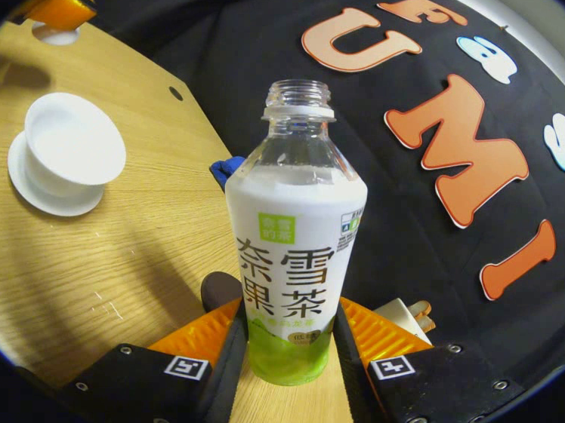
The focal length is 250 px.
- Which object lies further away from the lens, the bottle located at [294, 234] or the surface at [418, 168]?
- the surface at [418, 168]
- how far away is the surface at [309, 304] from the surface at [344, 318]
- about 3.1 cm
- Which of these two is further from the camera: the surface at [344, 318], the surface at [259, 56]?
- the surface at [259, 56]
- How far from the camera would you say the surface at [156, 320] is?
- about 16.7 cm
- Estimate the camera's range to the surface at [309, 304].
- about 10.1 cm
